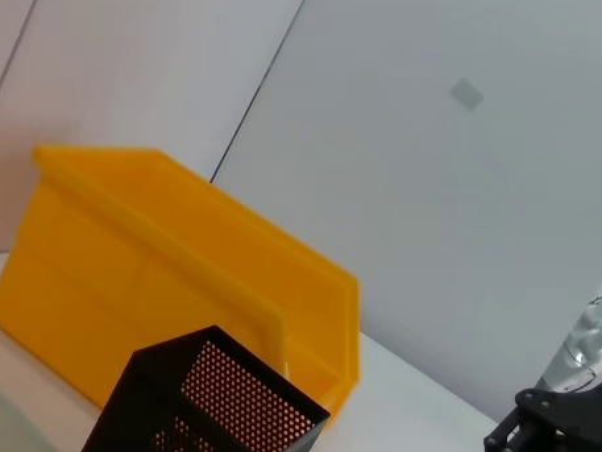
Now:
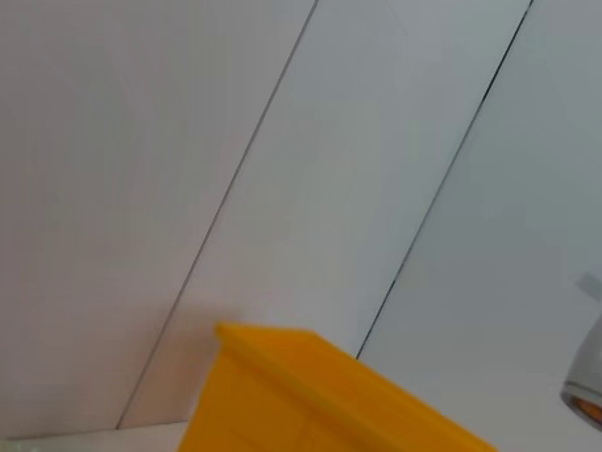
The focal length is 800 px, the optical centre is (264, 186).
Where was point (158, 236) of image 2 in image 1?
out of view
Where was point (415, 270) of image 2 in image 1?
[281, 77]
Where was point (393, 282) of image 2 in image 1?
[256, 89]
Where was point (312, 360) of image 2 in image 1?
[158, 183]
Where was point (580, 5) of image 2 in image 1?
out of view
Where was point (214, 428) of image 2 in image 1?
[34, 268]
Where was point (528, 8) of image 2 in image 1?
out of view
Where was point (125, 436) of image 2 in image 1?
out of view
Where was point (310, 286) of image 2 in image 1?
[160, 96]
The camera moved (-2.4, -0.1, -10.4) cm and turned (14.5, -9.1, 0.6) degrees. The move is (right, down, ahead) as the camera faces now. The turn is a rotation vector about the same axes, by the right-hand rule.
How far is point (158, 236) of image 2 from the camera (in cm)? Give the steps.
Match in image 1: out of view, so can't triangulate
Depth ~ 57.7 cm
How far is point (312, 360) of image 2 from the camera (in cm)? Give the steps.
Match in image 1: (158, 183)
Lens distortion: small
With the camera's turn undone = (158, 183) rotated by (-14.5, 9.1, -0.6) degrees = (286, 390)
Shift in y = 390 - 360 = 30 px
Pixels from centre = 390 - 186 = 204 px
Depth = (focal length * move down - pixels from centre * move ahead) / shift = (800 * (-0.1) - 204 * (-10.4)) / 30 = (-80 - (-2121.6)) / 30 = 2041.6 / 30 = 68.1 cm
